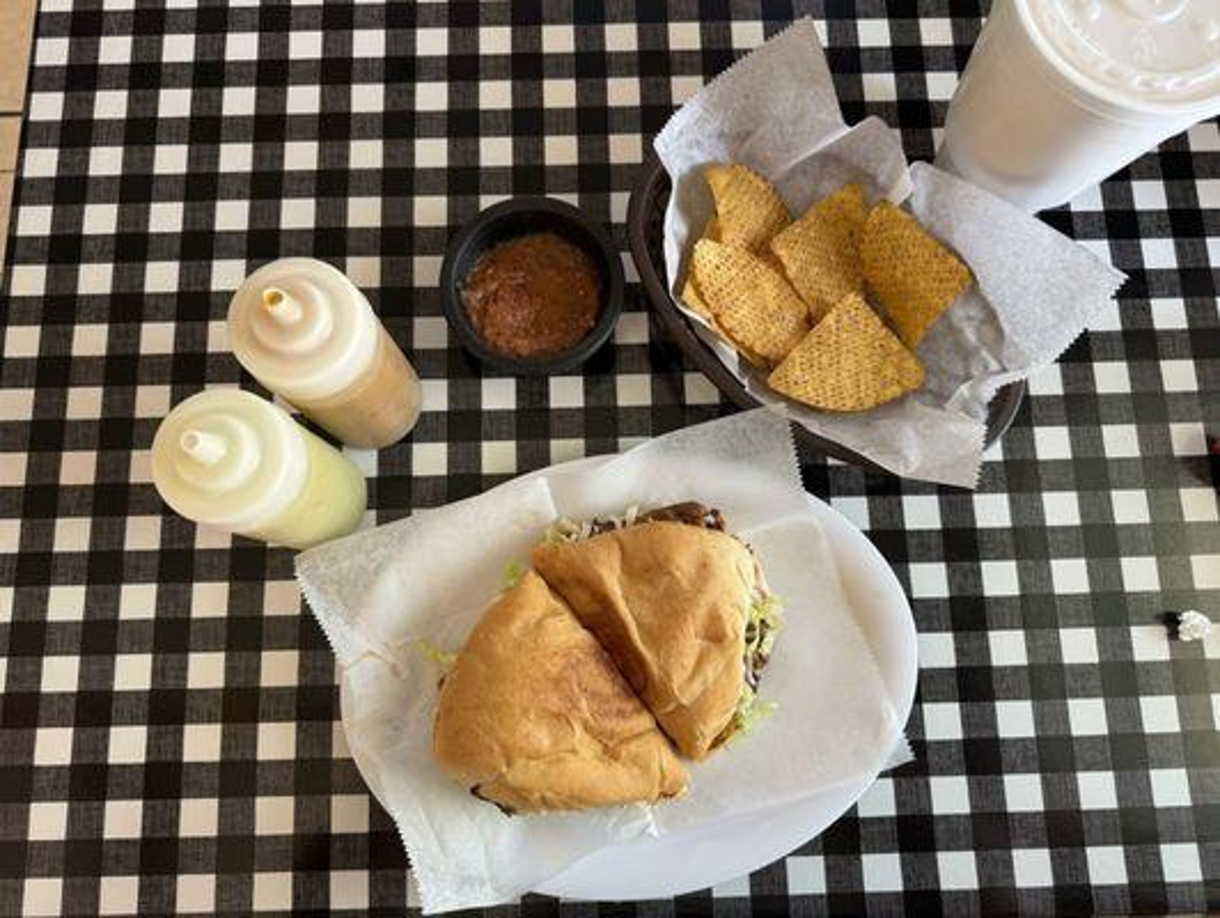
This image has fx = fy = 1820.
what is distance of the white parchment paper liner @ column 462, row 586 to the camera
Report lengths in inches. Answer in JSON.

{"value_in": 34}

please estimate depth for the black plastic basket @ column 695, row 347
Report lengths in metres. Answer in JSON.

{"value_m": 0.85}

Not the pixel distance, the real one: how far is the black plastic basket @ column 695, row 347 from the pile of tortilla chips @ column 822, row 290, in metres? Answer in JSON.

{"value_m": 0.07}

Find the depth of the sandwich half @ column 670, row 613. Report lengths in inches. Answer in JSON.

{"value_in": 32}

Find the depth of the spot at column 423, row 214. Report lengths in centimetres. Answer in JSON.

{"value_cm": 94}

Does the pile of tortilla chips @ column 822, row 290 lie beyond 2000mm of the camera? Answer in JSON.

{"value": false}

